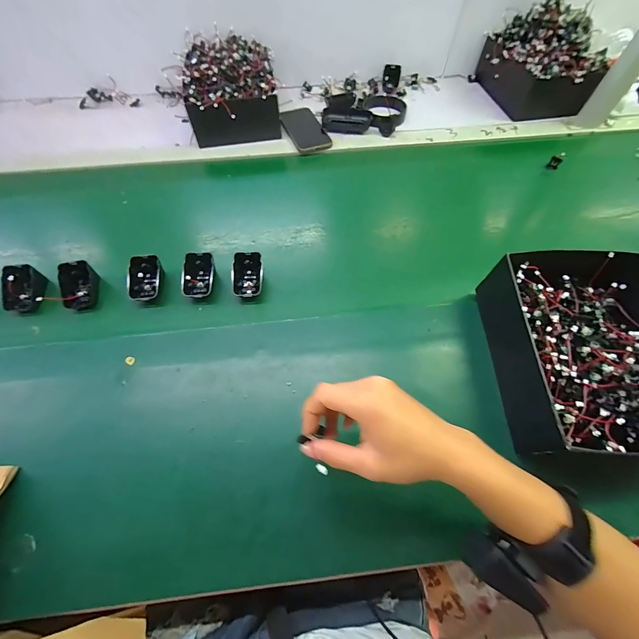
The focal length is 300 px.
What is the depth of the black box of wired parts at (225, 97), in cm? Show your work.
Edges: (231, 32), (231, 145)
Real size parallel to the image plane ≈ 23.8 cm
Size in pixels = 145 - 32 = 113 px
Depth = focal length · real size / size in pixels = 300 · 23.8 / 113 = 63.2 cm
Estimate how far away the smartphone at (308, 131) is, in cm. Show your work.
Edges: (290, 110), (318, 151)
Real size parallel to the image plane ≈ 10.7 cm
Size in pixels = √((318 - 290)² + (151 - 110)²) = 50 px
Depth = focal length · real size / size in pixels = 300 · 10.7 / 50 = 64.2 cm
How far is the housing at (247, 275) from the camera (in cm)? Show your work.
Edges: (247, 252), (247, 299)
Real size parallel to the image plane ≈ 7.1 cm
Size in pixels = 299 - 252 = 47 px
Depth = focal length · real size / size in pixels = 300 · 7.1 / 47 = 45.3 cm
